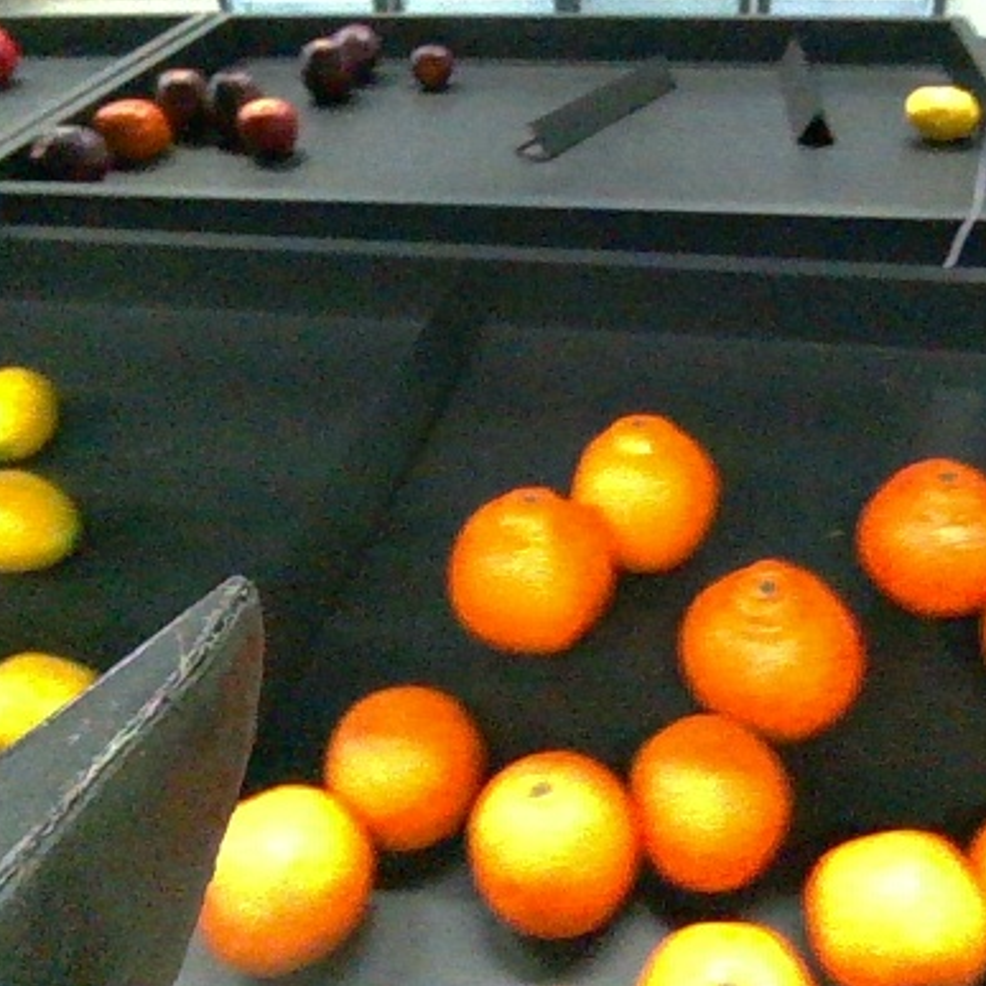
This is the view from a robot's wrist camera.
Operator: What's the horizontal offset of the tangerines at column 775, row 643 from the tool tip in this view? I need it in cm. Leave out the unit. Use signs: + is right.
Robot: 8.5
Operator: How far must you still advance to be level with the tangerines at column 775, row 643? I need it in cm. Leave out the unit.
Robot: 31.1
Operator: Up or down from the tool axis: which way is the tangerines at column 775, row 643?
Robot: down
